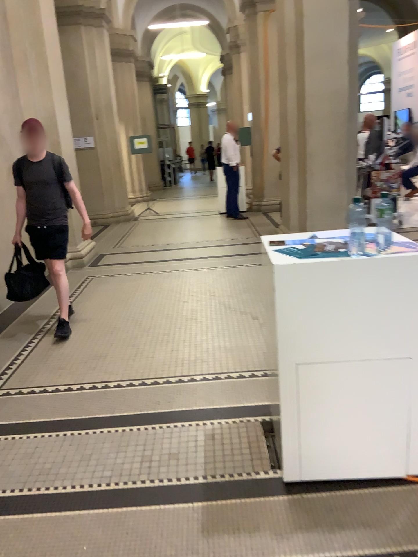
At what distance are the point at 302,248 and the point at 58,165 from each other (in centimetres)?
262

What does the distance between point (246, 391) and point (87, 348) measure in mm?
1420

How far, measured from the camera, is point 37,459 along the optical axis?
91.2 inches

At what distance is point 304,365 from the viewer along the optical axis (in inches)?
71.9

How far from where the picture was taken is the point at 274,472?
209 cm

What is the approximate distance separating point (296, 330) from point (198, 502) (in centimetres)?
86

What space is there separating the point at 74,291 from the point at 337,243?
3.59m

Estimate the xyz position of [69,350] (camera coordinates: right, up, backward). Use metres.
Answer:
(-1.07, -0.60, -3.57)

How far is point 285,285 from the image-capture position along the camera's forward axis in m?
1.74

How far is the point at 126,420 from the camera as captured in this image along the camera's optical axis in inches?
102

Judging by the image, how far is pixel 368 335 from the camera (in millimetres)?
1780

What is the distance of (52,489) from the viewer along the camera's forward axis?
6.85 ft

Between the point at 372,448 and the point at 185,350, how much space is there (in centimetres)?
174

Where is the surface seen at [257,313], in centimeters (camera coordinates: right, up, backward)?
(43, -36, -405)

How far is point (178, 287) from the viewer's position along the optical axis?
4.91 m

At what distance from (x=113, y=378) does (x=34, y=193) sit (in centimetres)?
174

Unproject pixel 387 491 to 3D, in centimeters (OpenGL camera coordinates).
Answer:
(74, -91, -191)

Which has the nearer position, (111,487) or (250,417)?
(111,487)

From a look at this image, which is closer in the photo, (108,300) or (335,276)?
(335,276)

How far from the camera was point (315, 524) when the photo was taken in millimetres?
1792

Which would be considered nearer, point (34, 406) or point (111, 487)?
point (111, 487)

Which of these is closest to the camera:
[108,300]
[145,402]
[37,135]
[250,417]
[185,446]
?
[185,446]

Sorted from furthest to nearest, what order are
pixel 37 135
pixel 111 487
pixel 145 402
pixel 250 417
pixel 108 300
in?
1. pixel 108 300
2. pixel 37 135
3. pixel 145 402
4. pixel 250 417
5. pixel 111 487
